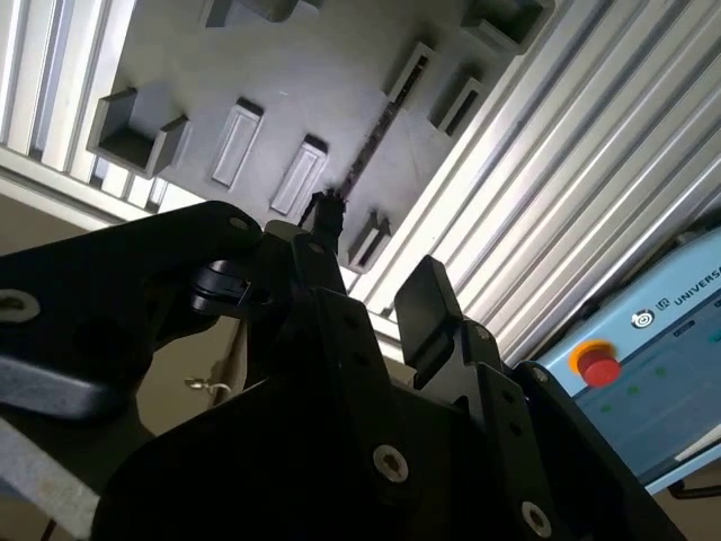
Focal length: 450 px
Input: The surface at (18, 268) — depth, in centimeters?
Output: Maybe 6.7 cm.
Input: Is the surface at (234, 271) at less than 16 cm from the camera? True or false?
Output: True.
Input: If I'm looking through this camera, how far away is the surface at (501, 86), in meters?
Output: That's 0.286 m.
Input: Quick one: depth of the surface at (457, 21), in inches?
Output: 10.3 in.
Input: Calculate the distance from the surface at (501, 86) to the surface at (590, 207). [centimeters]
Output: They're about 11.7 cm apart.
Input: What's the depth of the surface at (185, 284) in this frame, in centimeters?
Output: 9.4 cm, roughly.
